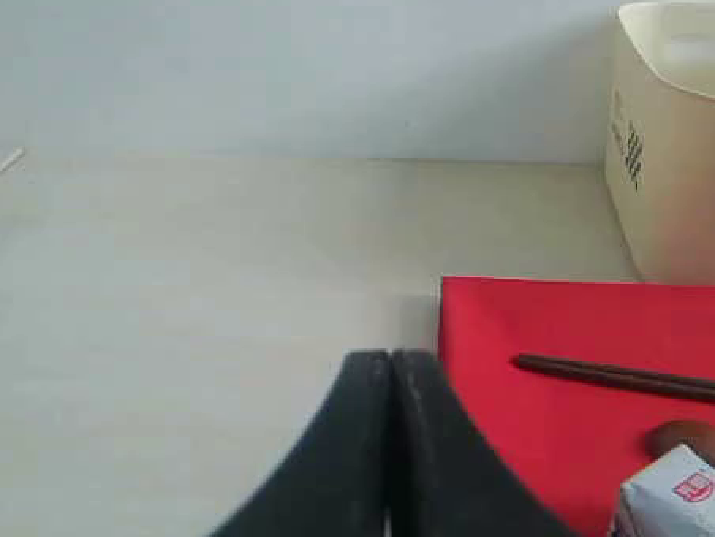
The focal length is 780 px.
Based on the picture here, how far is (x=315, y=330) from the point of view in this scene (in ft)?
1.57

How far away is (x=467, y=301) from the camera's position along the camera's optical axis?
0.48m

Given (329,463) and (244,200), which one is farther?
(244,200)

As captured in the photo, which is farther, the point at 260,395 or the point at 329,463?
the point at 260,395

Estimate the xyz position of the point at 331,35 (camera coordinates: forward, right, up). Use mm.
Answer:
(641, -22, 195)

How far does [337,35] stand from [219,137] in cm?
14.3

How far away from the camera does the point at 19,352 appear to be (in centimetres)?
46.9

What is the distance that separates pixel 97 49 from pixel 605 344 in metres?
0.48

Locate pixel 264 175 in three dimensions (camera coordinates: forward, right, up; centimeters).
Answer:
(67.2, -8.0, 8.1)

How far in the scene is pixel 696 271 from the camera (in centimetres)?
48.6

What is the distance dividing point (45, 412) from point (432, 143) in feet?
1.28

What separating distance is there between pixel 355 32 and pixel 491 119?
0.455 ft

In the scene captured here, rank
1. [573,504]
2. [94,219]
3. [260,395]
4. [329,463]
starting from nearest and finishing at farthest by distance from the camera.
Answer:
[329,463], [573,504], [260,395], [94,219]

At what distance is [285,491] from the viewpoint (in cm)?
8.0

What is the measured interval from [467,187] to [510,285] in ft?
0.59

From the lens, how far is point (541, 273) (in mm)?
528

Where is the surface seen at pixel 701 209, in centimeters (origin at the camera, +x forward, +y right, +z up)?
(46.0, 20.6, 3.5)

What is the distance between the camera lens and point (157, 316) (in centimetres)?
49.6

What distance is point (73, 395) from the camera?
17.22 inches

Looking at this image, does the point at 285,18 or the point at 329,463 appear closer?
the point at 329,463

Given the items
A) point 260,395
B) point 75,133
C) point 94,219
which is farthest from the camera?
point 75,133

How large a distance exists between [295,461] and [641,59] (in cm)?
48.4

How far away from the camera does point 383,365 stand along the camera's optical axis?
0.364 ft
